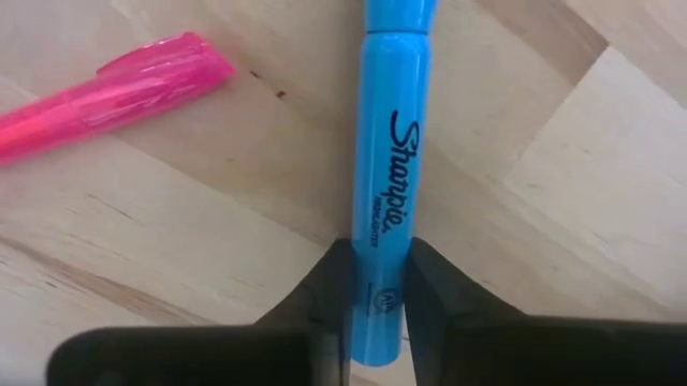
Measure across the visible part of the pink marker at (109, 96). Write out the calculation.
True size ≈ 1.6 cm
Edges: (100, 68), (120, 126)
Apparent size = √((120 − 100)² + (126 − 68)²) = 61 px
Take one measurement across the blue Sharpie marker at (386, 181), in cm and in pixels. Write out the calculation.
True size ≈ 1.6 cm
Edges: (354, 179), (417, 184)
Apparent size = √((417 − 354)² + (184 − 179)²) = 63 px
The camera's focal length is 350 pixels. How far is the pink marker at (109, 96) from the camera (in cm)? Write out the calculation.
Distance from the camera = focal length × true size ÷ apparent size = 350 × 1.6 ÷ 61 = 9.2 cm
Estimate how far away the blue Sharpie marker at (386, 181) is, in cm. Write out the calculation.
Distance from the camera = focal length × true size ÷ apparent size = 350 × 1.6 ÷ 63 = 8.9 cm
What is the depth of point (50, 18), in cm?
8.7
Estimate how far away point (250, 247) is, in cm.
11.1
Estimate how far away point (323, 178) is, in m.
0.104
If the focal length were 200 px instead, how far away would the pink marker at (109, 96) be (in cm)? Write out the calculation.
Distance from the camera = focal length × true size ÷ apparent size = 200 × 1.6 ÷ 61 = 5.2 cm
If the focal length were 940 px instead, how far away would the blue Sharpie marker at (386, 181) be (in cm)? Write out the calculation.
Distance from the camera = focal length × true size ÷ apparent size = 940 × 1.6 ÷ 63 = 23.9 cm
